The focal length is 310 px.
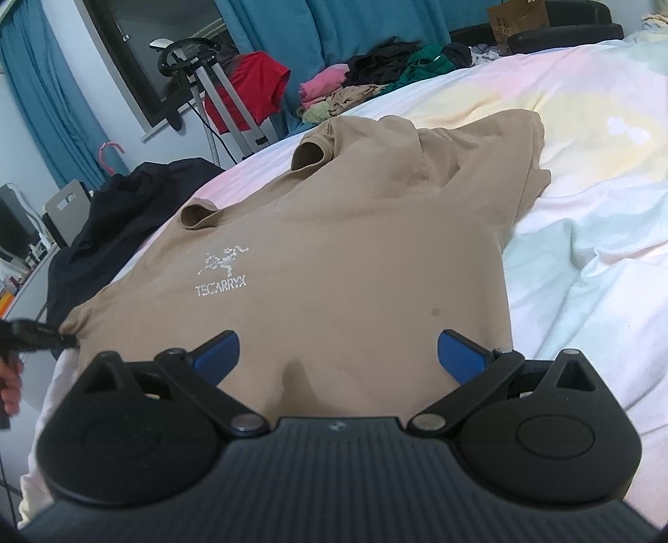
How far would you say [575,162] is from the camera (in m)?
0.238

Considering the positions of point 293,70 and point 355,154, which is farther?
point 293,70

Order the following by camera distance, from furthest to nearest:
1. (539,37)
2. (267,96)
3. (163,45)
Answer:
(267,96) → (163,45) → (539,37)

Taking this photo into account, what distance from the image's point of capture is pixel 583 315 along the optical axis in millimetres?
142

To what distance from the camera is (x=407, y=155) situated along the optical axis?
0.296 meters

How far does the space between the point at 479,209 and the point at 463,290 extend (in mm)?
82

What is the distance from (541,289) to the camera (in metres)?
0.176

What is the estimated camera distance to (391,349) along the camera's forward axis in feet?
0.603

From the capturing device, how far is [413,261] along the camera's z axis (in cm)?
22.2

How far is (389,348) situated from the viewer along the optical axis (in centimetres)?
18.6

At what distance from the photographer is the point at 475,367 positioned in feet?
0.311

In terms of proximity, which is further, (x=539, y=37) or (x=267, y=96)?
(x=267, y=96)

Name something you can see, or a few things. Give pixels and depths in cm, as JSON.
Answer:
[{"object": "pastel bedsheet", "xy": [585, 176], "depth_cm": 22.2}, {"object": "tan T-shirt", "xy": [355, 259], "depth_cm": 24.5}]

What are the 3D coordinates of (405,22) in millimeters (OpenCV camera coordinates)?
(316, -1130, 1148)

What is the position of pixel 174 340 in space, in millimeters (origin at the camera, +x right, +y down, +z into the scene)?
(-155, 77, 257)

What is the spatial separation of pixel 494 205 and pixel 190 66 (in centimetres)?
103.6

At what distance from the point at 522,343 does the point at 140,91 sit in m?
2.010

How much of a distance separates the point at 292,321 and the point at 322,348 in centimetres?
3.7
